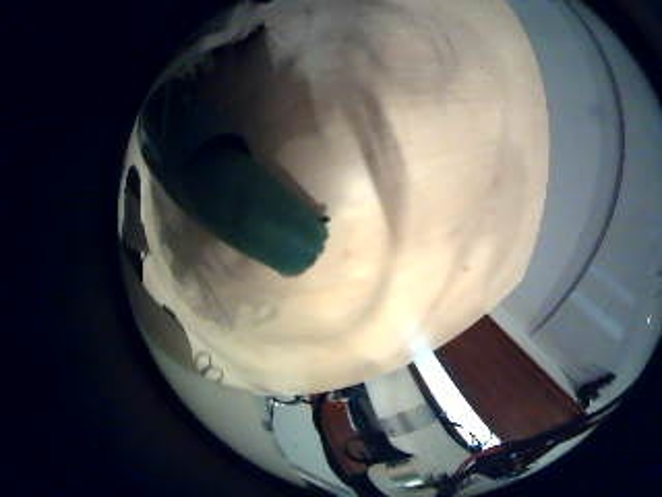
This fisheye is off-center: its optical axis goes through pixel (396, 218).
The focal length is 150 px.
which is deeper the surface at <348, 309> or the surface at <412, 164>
surface at <348, 309>
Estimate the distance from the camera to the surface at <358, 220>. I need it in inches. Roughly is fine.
3
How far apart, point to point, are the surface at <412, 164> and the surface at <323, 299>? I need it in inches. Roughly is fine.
4
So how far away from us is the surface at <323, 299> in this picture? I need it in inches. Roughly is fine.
3
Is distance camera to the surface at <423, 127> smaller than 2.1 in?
no
